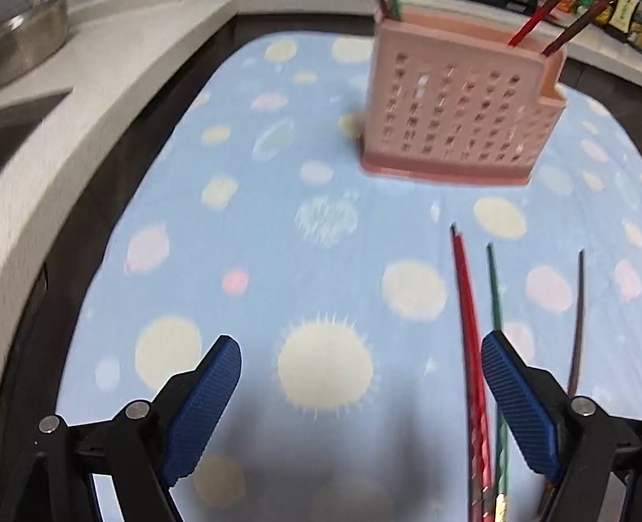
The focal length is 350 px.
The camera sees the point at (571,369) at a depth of 210 mm.
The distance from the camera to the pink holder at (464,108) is 251 mm.
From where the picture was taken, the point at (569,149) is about 364 mm away.
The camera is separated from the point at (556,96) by 254 mm.
